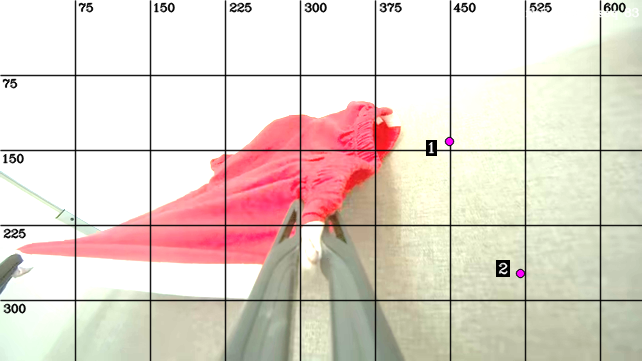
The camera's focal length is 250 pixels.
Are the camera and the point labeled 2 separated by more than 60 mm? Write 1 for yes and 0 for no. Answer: 1
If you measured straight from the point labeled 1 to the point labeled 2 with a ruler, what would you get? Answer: 130 mm
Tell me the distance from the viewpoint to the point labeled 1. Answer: 216 mm
